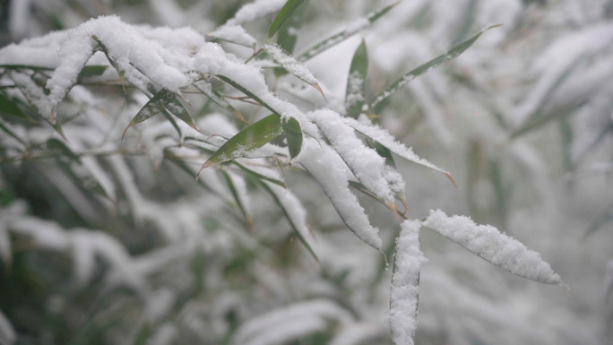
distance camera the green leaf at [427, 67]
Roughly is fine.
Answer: Approximately 26 centimetres.
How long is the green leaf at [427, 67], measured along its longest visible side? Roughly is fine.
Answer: Approximately 9 centimetres.
